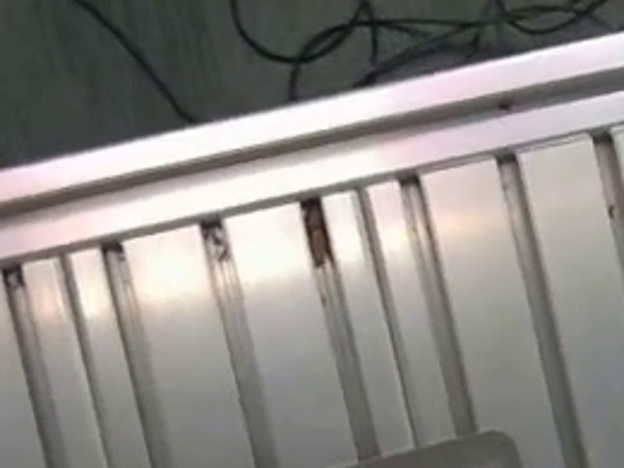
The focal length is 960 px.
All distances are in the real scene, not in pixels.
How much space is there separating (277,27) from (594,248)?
936 millimetres

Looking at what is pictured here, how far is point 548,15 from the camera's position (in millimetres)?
1279

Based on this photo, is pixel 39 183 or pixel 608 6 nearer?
pixel 39 183

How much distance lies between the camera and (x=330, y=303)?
38.4 cm

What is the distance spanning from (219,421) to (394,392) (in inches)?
2.75

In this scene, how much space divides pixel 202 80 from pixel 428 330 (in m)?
0.926

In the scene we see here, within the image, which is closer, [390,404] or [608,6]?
[390,404]

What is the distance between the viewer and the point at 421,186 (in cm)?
38.5

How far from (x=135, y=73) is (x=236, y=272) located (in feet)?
3.020

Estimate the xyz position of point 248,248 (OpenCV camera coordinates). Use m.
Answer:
(-0.025, 0.006, 0.379)

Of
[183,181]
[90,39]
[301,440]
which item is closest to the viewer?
[301,440]

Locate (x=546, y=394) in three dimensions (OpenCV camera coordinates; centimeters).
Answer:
(9.3, 6.4, 37.3)

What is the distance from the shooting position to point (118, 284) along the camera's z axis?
0.383 metres

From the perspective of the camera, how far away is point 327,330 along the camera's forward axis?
377 millimetres

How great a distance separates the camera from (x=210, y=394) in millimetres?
371

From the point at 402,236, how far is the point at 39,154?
0.940 meters

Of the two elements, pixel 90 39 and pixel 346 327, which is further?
pixel 90 39

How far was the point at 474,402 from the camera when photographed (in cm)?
37.2

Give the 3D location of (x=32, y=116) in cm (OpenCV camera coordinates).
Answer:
(-35.2, -14.5, 124.1)

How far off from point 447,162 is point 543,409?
106 mm

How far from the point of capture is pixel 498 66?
0.390 metres

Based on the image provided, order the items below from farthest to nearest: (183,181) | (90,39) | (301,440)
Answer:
1. (90,39)
2. (183,181)
3. (301,440)

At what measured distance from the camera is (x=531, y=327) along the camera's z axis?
0.377 meters
